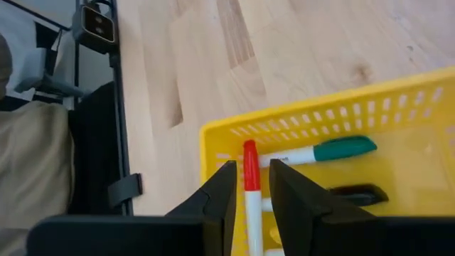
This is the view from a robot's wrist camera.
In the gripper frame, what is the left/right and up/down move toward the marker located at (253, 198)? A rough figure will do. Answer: right 1 centimeter, then down 4 centimeters
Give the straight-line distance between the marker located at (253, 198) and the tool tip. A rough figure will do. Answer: roughly 6 centimeters
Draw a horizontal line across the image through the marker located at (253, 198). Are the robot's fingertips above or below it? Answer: above
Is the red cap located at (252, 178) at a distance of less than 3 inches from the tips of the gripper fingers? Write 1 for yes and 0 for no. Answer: 1
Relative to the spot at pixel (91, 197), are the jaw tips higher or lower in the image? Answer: higher
